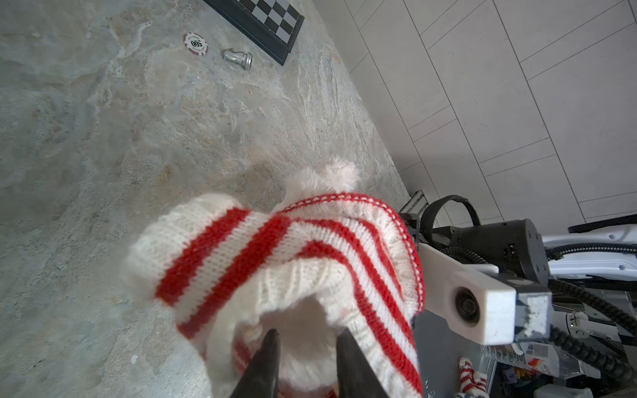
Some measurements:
What's the length of the vector from the surface at (304, 136) to the chip @ (196, 43)?
A) 9.9 inches
B) 20.1 inches
A)
Checking: how far is the surface at (411, 108) from the surface at (361, 270)?
A) 26.2 inches
B) 55.5 inches
A)
i need the depth for the surface at (304, 136)
A) 13.4 inches
B) 19.8 inches
C) 29.2 inches
B)
Which is nearer in depth, the surface at (80, 297) or the chip @ (196, 43)?
A) the chip @ (196, 43)
B) the surface at (80, 297)
B)
How far into the scene is the surface at (173, 43), counting from the camera?
A) 27.5 inches
B) 4.7 inches
C) 8.4 inches
D) 15.2 inches
D)
What's the length of the vector from the surface at (80, 297) to the surface at (173, 43)?
A) 23.1 inches
B) 15.4 inches
B)
Check: the surface at (481, 89) nearer than 10 inches to camera?
A) Yes
B) No
B)
